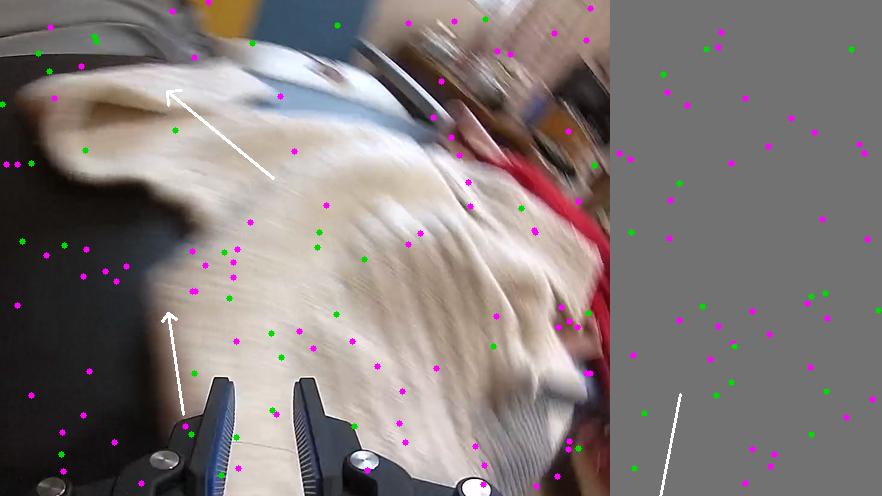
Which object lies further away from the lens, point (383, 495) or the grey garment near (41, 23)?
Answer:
The grey garment near (41, 23)
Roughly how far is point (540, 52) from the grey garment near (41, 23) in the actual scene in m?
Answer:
1.832 metres
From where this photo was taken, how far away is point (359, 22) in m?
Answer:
0.980 metres
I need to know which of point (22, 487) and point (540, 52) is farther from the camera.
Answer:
Point (540, 52)
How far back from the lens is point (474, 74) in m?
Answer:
1.214 metres
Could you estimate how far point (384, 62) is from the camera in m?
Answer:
0.987 metres
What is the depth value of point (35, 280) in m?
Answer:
0.182 metres
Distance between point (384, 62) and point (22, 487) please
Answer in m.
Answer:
1.161 metres
